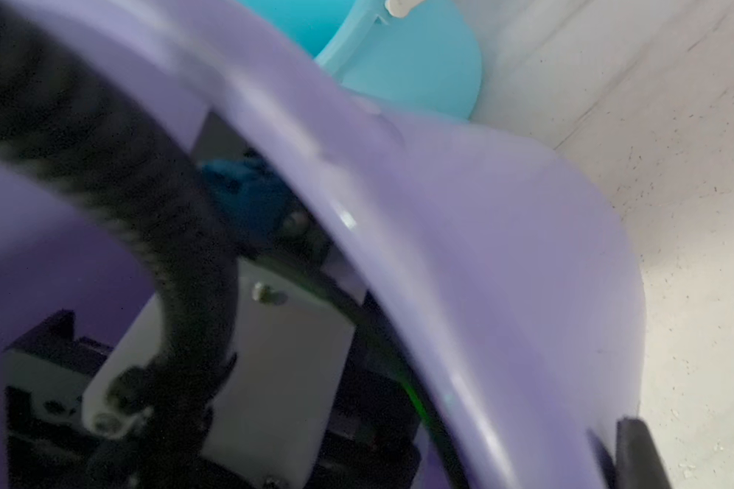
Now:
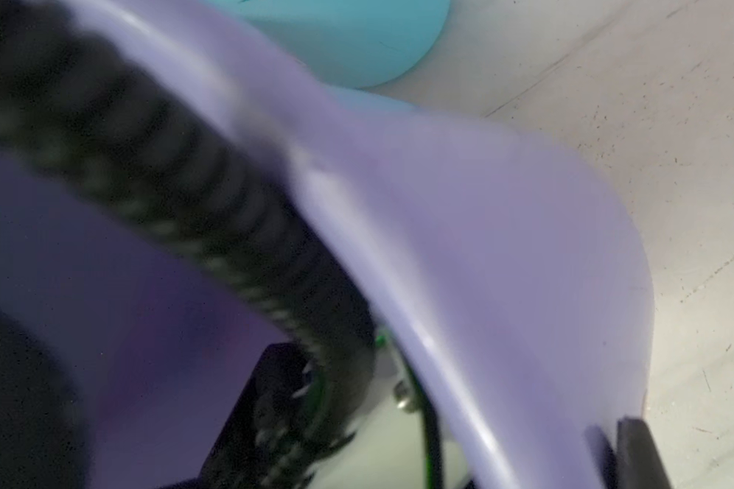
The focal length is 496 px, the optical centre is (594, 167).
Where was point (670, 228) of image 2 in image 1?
[718, 259]
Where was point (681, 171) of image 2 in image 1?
[722, 199]
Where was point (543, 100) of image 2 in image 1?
[578, 150]
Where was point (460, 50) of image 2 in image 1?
[496, 114]
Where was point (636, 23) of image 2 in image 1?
[659, 62]
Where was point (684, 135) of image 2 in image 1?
[720, 164]
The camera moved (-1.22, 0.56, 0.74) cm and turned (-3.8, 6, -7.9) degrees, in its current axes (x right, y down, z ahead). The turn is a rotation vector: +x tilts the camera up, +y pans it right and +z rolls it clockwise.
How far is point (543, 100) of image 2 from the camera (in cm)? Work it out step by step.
In image 1: (578, 150)
Lens distortion: small
Corrected for the turn = (578, 150) rotated by (3.8, -6, 7.9) degrees = (530, 111)
Parallax in x = 530 − 543 = -13 px
Pixels from centre = 530 − 594 = -64 px
Depth = (focal length × move right − pixels from centre × move ahead) / parallax = (496 × (-1.22) − (-64) × 0.74) / (-13) = (-605.12 − (-47.36)) / (-13) = -557.76 / (-13) = 42.9 cm
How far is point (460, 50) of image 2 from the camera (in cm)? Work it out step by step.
In image 1: (496, 114)
Lens distortion: small, but non-square pixels can throw off triangulation
Estimated depth ≈ 46.7 cm
